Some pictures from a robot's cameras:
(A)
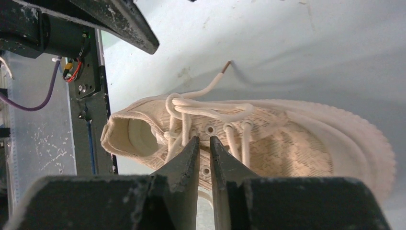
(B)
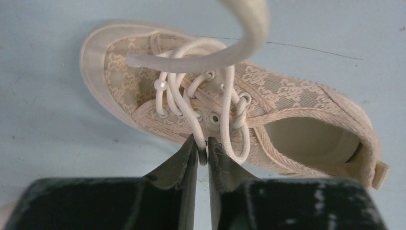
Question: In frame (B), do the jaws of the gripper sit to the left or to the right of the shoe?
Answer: Left

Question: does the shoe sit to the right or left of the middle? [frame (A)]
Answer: Right

